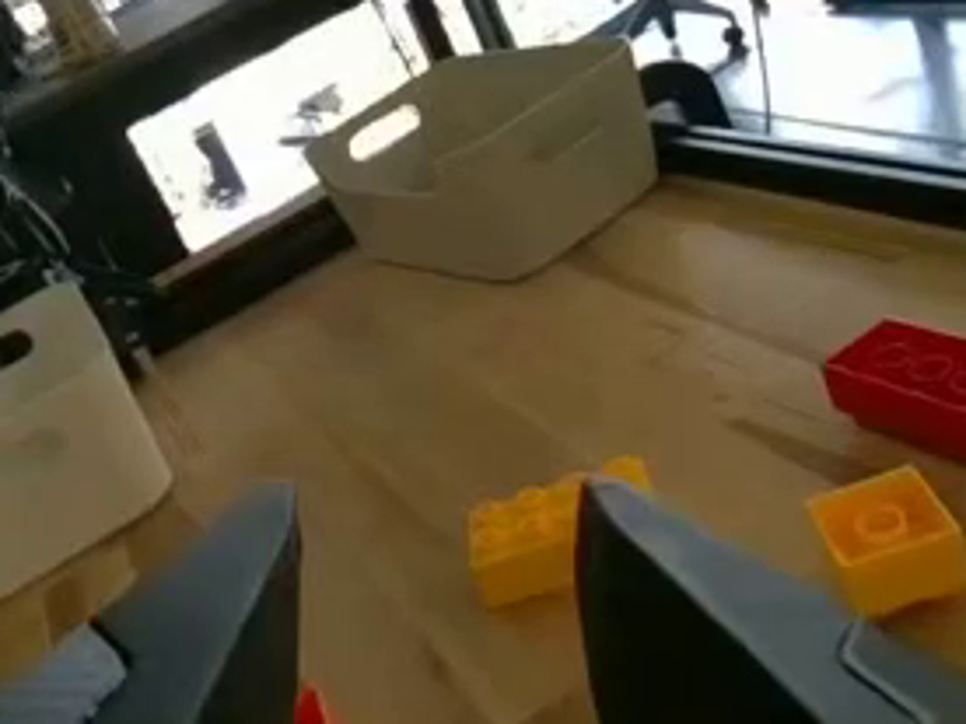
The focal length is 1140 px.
Which is at a greater distance from the camera, the red block at pixel (932,386) or the orange block at pixel (894,536)? -> My answer is the red block.
Is the width of the orange block at pixel (894,536) above 6cm? True or false? -> false
